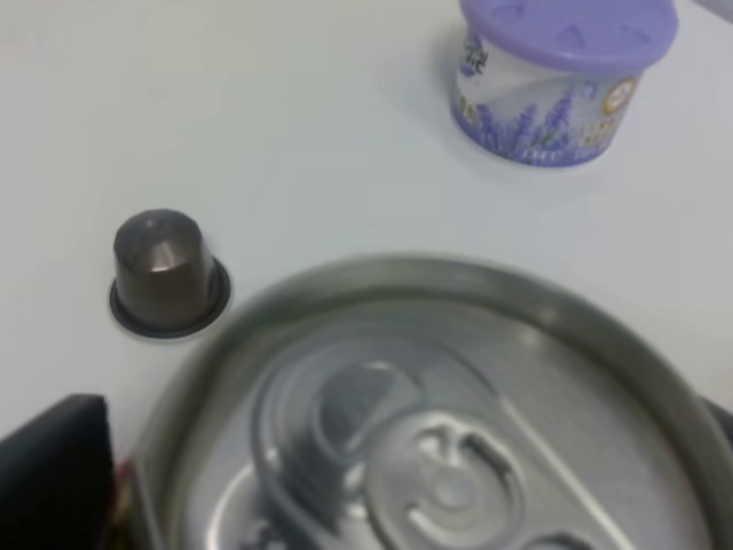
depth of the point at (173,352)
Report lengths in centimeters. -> ~19 cm.
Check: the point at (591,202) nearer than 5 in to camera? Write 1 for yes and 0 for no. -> 0
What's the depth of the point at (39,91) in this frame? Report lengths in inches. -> ~10 in.
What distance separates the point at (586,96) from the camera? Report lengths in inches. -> ~9 in.
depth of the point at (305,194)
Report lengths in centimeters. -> ~24 cm.
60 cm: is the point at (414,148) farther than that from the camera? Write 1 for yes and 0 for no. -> 0
